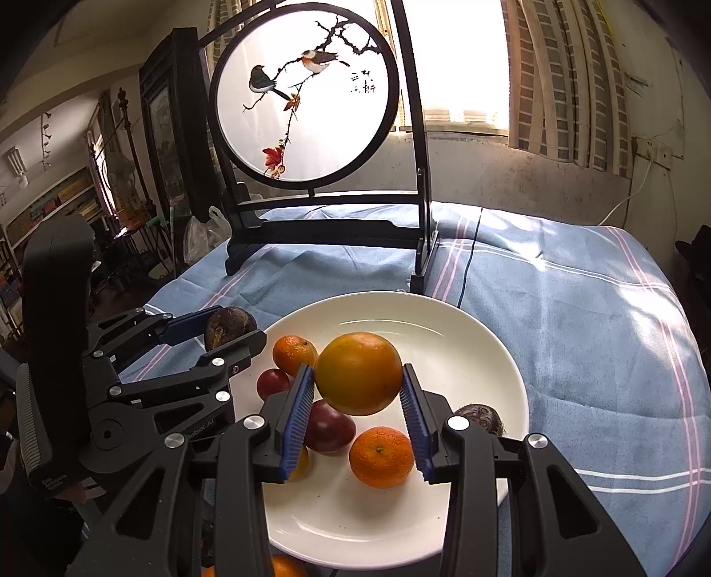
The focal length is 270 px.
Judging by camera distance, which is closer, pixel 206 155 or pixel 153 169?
pixel 206 155

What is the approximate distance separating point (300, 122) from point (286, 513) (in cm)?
43.8

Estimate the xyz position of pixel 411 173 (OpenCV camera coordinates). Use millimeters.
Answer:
(209, -497, 963)

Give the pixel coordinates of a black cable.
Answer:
(465,274)

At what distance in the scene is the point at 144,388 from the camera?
3.85 inches

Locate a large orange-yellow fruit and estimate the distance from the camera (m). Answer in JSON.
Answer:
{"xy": [358, 373], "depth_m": 0.108}

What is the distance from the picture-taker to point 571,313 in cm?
26.1

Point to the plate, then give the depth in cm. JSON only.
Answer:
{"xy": [467, 355], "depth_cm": 23.1}

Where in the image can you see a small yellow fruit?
[302,464]

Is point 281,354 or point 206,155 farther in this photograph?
point 206,155

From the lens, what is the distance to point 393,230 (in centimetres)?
37.5

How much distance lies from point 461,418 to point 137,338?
18.4 cm

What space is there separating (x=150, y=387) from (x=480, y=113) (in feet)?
3.49

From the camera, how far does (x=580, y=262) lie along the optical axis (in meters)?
0.33

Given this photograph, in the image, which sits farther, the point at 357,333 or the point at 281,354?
the point at 281,354

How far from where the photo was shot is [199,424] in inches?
3.72

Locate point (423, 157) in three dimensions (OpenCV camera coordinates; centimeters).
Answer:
(8.0, -17.5, 29.2)

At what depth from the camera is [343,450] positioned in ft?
0.62

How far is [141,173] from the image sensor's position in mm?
1429

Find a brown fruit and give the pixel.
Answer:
[480, 417]

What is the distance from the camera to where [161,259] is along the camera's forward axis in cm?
210.3

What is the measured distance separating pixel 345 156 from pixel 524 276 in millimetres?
298
